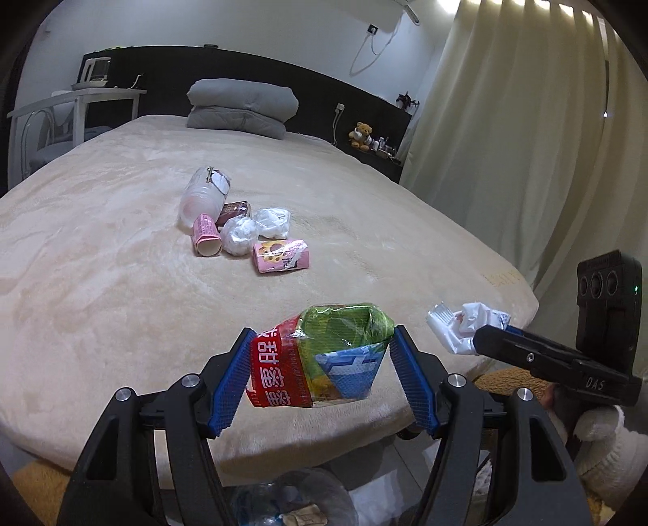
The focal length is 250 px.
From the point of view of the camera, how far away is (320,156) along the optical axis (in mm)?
1118

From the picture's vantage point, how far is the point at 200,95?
1.045m

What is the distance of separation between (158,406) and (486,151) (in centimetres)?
180.1

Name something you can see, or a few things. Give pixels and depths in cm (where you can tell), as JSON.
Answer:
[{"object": "clear plastic cup", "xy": [201, 193]}, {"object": "crumpled red-and-green snack wrapper", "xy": [319, 361], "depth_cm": 9.9}, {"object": "wide beige plush-covered bed", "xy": [121, 283], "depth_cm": 18.4}]

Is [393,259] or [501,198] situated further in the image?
[501,198]

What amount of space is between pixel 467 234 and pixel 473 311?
0.738m

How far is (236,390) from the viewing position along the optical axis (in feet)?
0.286

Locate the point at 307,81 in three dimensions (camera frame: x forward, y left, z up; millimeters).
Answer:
(1585, 142, 1512)

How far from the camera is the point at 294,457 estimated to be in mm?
179

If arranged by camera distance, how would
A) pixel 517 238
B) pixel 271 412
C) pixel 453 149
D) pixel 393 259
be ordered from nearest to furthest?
pixel 271 412, pixel 393 259, pixel 517 238, pixel 453 149

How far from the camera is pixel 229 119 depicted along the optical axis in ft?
3.915

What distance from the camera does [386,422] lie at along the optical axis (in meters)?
0.232

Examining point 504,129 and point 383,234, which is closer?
point 383,234

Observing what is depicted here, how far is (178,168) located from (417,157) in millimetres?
1995

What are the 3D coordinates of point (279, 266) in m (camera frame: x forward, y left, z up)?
(0.284, 0.053, 0.004)

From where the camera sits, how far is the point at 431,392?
71mm

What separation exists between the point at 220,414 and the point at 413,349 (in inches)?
3.04

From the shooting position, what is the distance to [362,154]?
2026 mm
